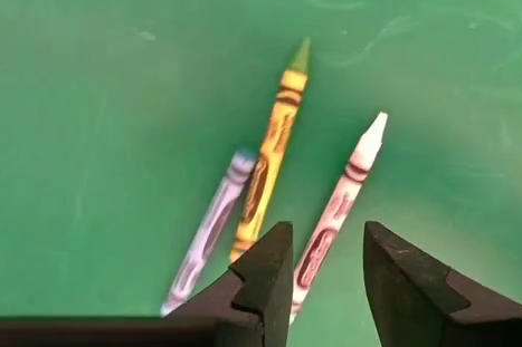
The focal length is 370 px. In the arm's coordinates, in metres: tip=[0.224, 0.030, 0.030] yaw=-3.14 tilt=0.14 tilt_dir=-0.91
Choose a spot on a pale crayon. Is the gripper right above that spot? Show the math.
Pale crayon: pixel (339, 221)
Where the gripper would land: (335, 207)
Offset right in the image ≈ 0.001 m
Offset up in the image ≈ -0.005 m
Image right, in the arm's axes = (cos(yaw), sin(yaw)) = (cos(-3.14), sin(-3.14)) = (-1.000, -0.002)
Image up, in the arm's axes = (-sin(yaw), cos(yaw)) = (0.002, -1.000)
Move = offset right * image right + offset up * image up = 0.001 * (-1.000, -0.002) + (-0.005) * (0.002, -1.000) = (-0.001, 0.005) m
New position = tip + move = (0.224, 0.030) + (-0.001, 0.005) = (0.223, 0.035) m
Length of the move = sqrt((-0.001)^2 + 0.005^2) = 0.005 m
Lined up (within 0.02 m)? 0.005 < 0.02, so yes
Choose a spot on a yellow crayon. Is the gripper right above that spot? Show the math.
Yellow crayon: pixel (272, 150)
Where the gripper would land: (335, 207)
Offset right in the image ≈ -0.024 m
Offset up in the image ≈ 0.023 m
Image right, in the arm's axes = (cos(yaw), sin(yaw)) = (cos(-3.14), sin(-3.14)) = (-1.000, -0.002)
Image up, in the arm's axes = (-sin(yaw), cos(yaw)) = (0.002, -1.000)
Move = offset right * image right + offset up * image up = -0.024 * (-1.000, -0.002) + 0.023 * (0.002, -1.000) = (0.024, -0.023) m
New position = tip + move = (0.224, 0.030) + (0.024, -0.023) = (0.248, 0.007) m
Length of the move = sqrt(0.024^2 + (-0.023)^2) = 0.033 m
Lined up (within 0.02 m)? 0.033 >= 0.02, so no
